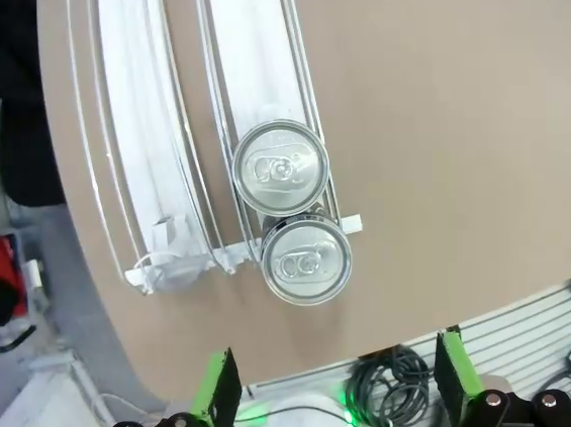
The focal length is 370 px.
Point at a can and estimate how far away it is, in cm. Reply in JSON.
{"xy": [280, 165], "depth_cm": 20.2}
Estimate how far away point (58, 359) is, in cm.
125.2
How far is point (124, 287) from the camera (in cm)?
35.2
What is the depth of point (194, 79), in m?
0.310
